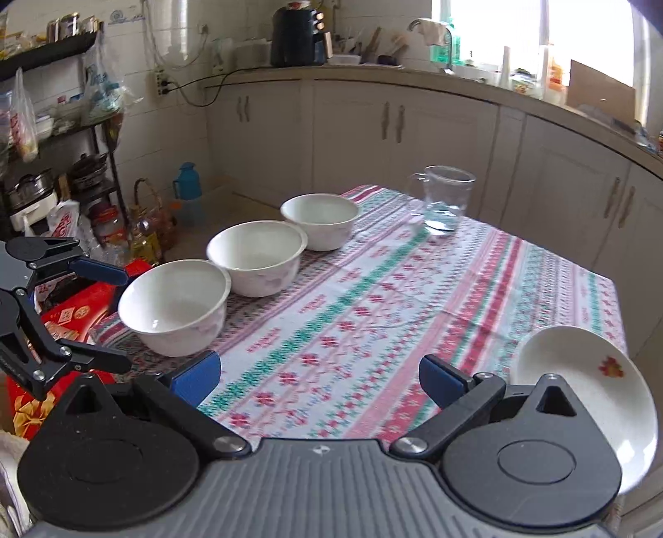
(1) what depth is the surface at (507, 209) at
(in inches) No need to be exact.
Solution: 35 in
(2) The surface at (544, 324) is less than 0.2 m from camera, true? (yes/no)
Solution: No
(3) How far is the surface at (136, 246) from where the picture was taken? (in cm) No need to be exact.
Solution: 108 cm
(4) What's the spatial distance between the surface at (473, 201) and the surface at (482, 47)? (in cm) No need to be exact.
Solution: 88 cm
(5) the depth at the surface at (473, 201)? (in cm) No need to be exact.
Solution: 96 cm
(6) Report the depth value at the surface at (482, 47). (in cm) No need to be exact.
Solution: 100 cm
